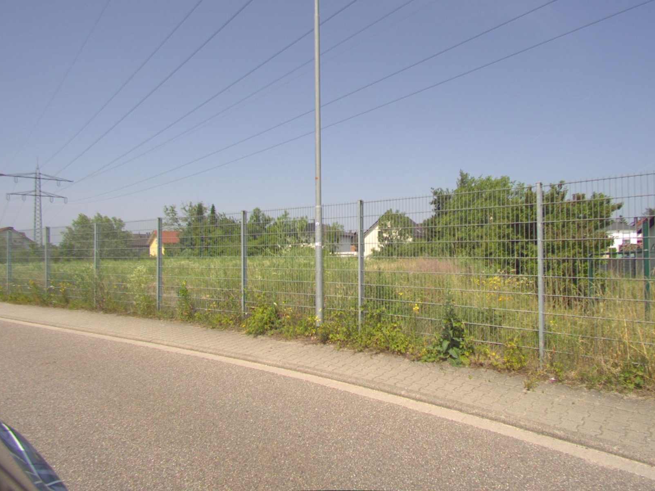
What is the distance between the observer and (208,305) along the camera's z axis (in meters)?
8.21

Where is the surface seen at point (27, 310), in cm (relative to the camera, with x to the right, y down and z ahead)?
(-752, 158, 1058)

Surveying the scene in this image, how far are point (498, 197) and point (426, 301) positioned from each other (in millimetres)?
24616

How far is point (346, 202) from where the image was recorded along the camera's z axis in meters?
6.20

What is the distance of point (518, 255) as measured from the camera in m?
12.1

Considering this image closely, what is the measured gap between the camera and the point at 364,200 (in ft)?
20.0

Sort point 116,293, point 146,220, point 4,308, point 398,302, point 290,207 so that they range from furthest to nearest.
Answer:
point 4,308 → point 116,293 → point 146,220 → point 290,207 → point 398,302

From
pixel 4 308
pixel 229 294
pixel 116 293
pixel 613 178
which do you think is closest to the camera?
pixel 613 178

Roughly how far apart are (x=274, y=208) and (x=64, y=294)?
24.2 feet

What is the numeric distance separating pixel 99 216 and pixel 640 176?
239 ft

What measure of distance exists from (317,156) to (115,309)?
20.9 ft

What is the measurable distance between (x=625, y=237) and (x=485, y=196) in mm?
26690

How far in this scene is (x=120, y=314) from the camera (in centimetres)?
929

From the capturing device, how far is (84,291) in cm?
1137

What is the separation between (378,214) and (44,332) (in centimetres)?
652

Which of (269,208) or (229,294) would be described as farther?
(229,294)

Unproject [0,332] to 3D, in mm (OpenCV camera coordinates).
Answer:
(-5985, 1555, 7750)

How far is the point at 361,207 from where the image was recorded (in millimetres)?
6080

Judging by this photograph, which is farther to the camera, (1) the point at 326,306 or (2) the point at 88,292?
(2) the point at 88,292

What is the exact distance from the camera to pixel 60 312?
9972mm

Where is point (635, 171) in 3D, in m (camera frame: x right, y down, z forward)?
(3.00, -0.70, 3.85)

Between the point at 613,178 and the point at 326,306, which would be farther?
the point at 326,306

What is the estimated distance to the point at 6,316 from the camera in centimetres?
987
